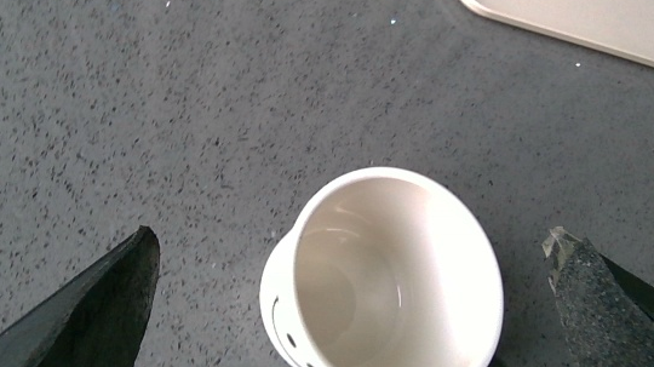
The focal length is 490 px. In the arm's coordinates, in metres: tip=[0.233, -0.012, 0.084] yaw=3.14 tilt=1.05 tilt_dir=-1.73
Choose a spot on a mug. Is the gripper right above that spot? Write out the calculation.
Mug: at (382, 294)
Spot straight below the gripper: (228, 342)
Offset right in the image ≈ 0.082 m
Offset up in the image ≈ 0.027 m
Image right, in the arm's axes = (cos(yaw), sin(yaw)) = (cos(3.14), sin(3.14)) = (-1.000, 0.002)
Image up, in the arm's axes = (-sin(yaw), cos(yaw)) = (-0.002, -1.000)
Move = offset right × image right + offset up × image up = 0.082 × (-1.000, 0.002) + 0.027 × (-0.002, -1.000) = (-0.082, -0.027) m
New position = tip + move = (0.233, -0.012) + (-0.082, -0.027) = (0.151, -0.039) m
Distance to move = √((-0.082)² + (-0.027)²) = 0.086 m
Lined up (within 0.02 m)? 0.086 ≥ 0.02, so no
